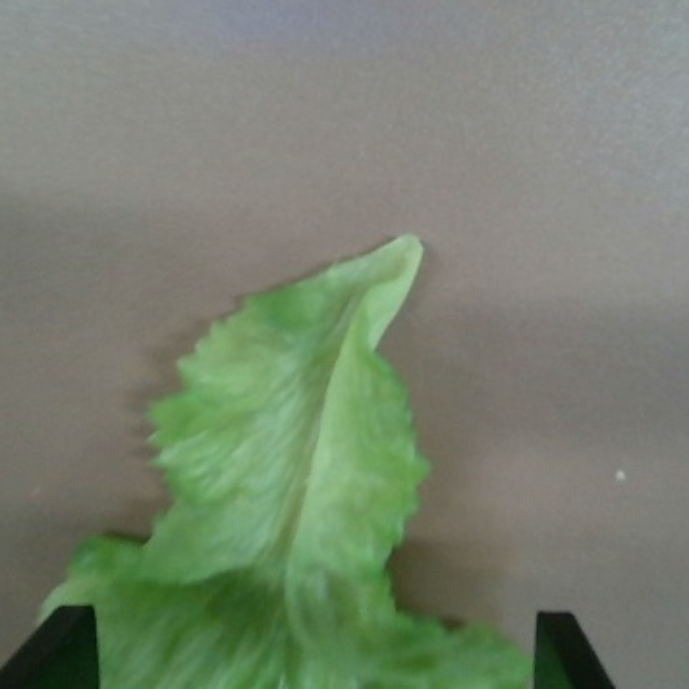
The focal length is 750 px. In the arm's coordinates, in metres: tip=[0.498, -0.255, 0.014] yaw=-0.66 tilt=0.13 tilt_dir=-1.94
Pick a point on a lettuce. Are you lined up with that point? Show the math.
Lettuce: at (271, 686)
Going straight down, the gripper lands at: (322, 625)
Gap right in the picture ≈ -0.013 m
Gap up in the picture ≈ -0.021 m
Picture right, in the arm's axes = (cos(yaw), sin(yaw)) = (cos(-0.66), sin(-0.66)) = (0.790, -0.613)
Picture up, in the arm's axes = (-sin(yaw), cos(yaw)) = (0.613, 0.790)
Move = gap right * picture right + gap up * picture up = -0.013 * (0.790, -0.613) + (-0.021) * (0.613, 0.790) = (-0.023, -0.009) m
Goal = tip + move = (0.498, -0.255) + (-0.023, -0.009) = (0.475, -0.264) m
Length of the move = sqrt((-0.023)^2 + (-0.009)^2) = 0.025 m
Lined up (within 0.02 m)? 0.025 >= 0.02, so no
